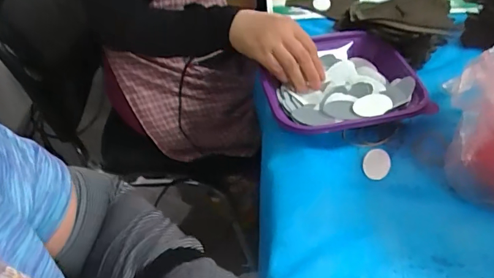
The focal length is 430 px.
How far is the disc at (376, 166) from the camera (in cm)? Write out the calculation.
Edge pixels: (376, 148), (376, 180)
Physical size ≈ 3.5 cm
Size in pixels = 180 − 148 = 32 px
Depth = focal length × physical size / size in pixels = 430 × 3.5 / 32 = 47.0 cm
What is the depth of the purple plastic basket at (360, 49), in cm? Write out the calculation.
Edge pixels: (266, 97), (414, 70)
Physical size ≈ 19.4 cm
Size in pixels = √((414 − 266)² + (97 − 70)²) = 150 px
Depth = focal length × physical size / size in pixels = 430 × 19.4 / 150 = 55.6 cm
